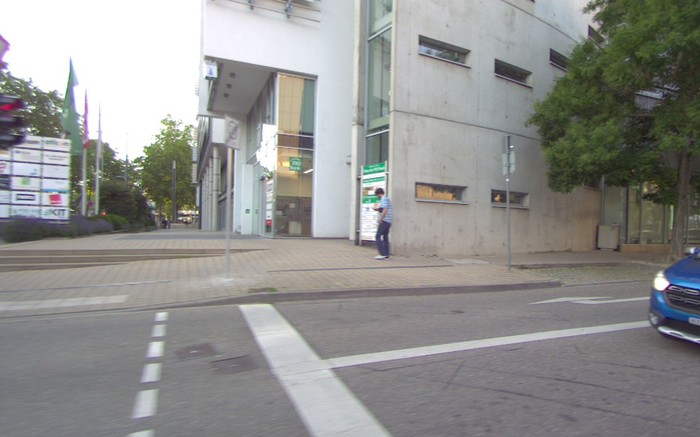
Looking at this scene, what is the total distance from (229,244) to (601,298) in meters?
10.5

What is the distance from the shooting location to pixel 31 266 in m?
9.47

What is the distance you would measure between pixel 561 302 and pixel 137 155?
82829mm

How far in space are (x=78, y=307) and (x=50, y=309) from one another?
0.34m

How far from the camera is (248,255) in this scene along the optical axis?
36.7 ft

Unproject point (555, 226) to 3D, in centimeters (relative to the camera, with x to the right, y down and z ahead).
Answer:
(832, 32, 1599)

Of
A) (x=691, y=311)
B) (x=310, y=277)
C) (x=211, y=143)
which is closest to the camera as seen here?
(x=691, y=311)

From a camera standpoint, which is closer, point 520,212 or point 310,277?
point 310,277

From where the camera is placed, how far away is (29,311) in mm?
6112

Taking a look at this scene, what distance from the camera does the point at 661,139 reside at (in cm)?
1018

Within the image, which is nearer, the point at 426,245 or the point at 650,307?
the point at 650,307

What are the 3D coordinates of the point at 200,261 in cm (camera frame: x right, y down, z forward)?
(-378, 105, 1045)

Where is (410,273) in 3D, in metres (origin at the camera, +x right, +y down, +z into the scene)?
(1.44, 1.27, 9.60)

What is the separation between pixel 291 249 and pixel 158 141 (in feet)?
255

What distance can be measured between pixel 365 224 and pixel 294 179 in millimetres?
10225

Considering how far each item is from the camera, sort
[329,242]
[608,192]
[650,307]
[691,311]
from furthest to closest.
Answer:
[608,192]
[329,242]
[650,307]
[691,311]

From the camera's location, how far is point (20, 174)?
15.5 meters

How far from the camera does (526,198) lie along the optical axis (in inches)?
583

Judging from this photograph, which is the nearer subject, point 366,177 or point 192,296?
point 192,296

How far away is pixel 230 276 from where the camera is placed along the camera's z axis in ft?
28.5

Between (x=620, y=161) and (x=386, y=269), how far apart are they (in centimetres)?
821

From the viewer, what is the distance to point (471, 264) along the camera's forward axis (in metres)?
11.2

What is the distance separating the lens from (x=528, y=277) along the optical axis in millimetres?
9686
